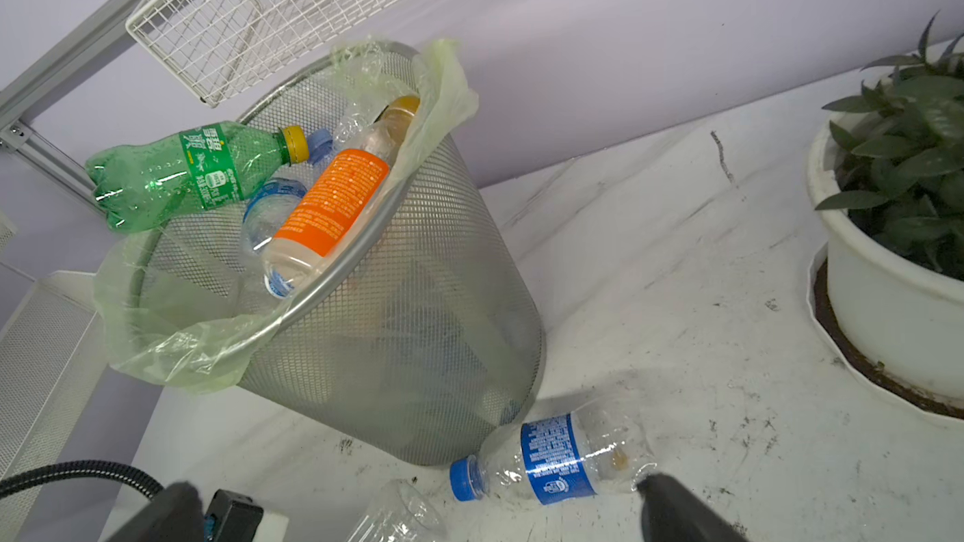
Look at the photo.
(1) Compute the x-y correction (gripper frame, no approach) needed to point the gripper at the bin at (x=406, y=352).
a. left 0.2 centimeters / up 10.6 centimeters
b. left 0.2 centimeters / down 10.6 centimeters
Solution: b
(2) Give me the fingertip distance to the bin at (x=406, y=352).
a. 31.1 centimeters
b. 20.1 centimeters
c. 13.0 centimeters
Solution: b
